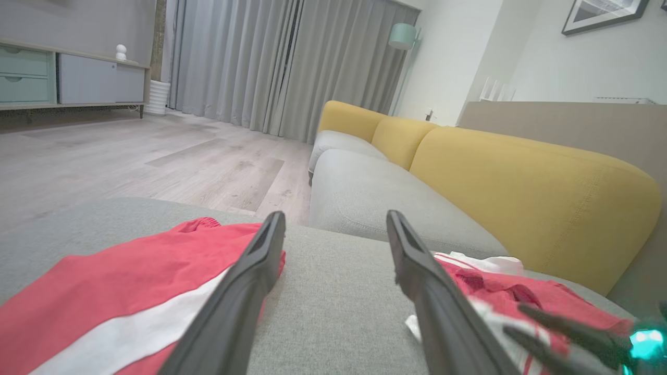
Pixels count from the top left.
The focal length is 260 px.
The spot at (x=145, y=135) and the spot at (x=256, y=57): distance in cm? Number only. 191
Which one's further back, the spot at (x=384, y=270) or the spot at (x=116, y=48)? spot at (x=116, y=48)
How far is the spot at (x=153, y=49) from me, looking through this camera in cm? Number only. 252
